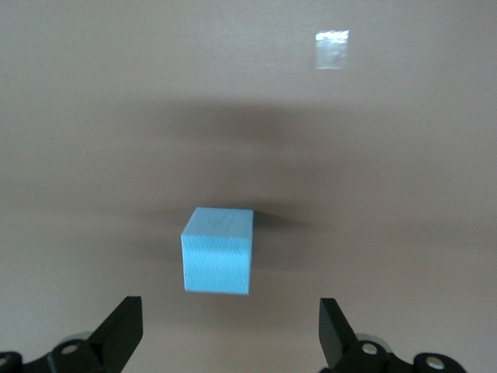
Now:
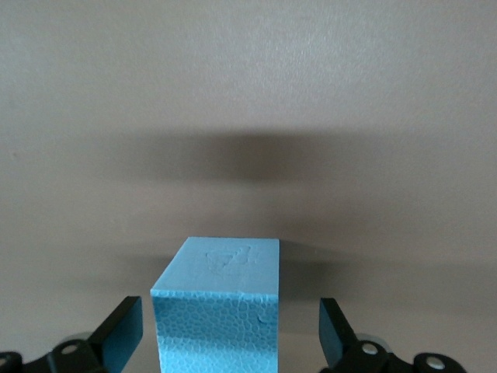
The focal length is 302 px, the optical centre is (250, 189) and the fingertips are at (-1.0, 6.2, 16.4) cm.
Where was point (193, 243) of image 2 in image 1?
[200, 211]
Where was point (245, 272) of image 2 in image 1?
[232, 227]
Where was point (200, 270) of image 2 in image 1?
[207, 226]
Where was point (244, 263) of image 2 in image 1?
[231, 222]
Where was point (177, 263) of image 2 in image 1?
[192, 222]
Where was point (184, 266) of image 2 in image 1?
[197, 224]
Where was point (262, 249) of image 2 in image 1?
[242, 215]
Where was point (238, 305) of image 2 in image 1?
[228, 243]
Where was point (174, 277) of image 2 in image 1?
[192, 229]
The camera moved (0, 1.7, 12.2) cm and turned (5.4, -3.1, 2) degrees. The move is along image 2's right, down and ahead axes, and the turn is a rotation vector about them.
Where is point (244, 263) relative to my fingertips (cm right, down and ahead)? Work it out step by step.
In image 1: (231, 222)
Lens distortion: small, but there's too little parallax to triangulate reliably
Estimated depth ≈ 16.0 cm
Right of the camera = (x - centre x) × depth / focal length = (244 - 250) × 16.0 / 302 = -0.3 cm
Down from the camera = (y - centre y) × depth / focal length = (263 - 189) × 16.0 / 302 = 3.9 cm
Offset = (right, down, depth) - fingertips = (-0.3, 3.9, 16.0) - (-1.0, 6.2, 16.4) = (0.7, -2.3, -0.4) cm
Would closing now pinch that exact spot? no
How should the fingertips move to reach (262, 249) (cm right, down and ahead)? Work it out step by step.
In image 1: (242, 215)
Lens distortion: small
Without the rotation = (242, 215) rotated by (-5.4, 3.1, -2) degrees = (260, 244)
Parallax in y = 244 - 249 = -5 px, too small to triangulate
Estimated depth ≈ 17.6 cm
Right of the camera = (x - centre x) × depth / focal length = (262 - 250) × 17.6 / 302 = 0.7 cm
Down from the camera = (y - centre y) × depth / focal length = (249 - 189) × 17.6 / 302 = 3.5 cm
Offset = (right, down, depth) - fingertips = (0.7, 3.5, 17.6) - (-1.0, 6.2, 16.4) = (1.7, -2.7, 1.2) cm
Would closing now pinch that exact spot? no
